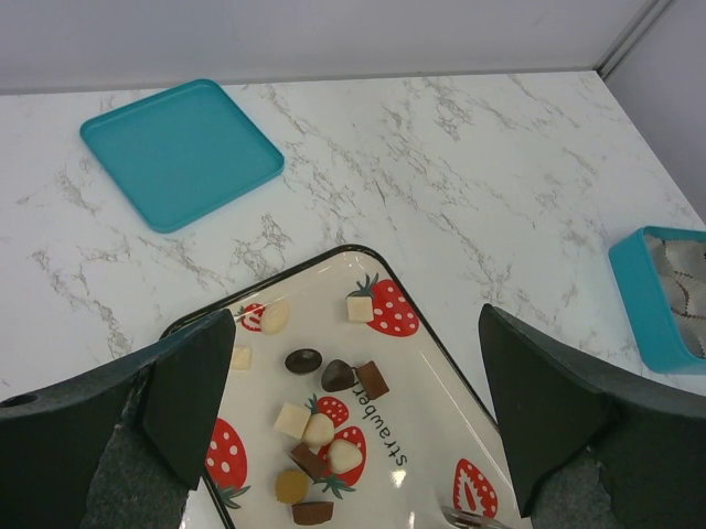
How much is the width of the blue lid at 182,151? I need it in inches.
Just about 7.2 in.
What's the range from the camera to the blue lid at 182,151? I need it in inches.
Looks like 21.0 in.
